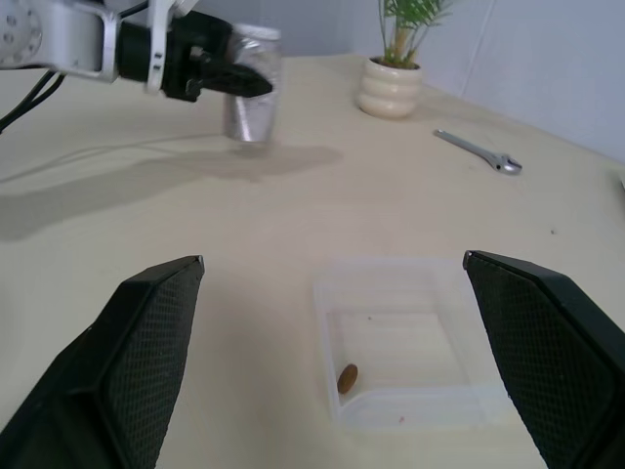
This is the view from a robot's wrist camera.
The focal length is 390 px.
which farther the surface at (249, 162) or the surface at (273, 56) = surface at (249, 162)
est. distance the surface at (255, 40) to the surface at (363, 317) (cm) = 25
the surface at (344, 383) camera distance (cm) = 21
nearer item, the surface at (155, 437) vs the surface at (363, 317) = surface at (155, 437)
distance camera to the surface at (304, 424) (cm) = 20
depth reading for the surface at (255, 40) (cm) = 33
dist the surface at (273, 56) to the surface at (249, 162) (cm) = 12
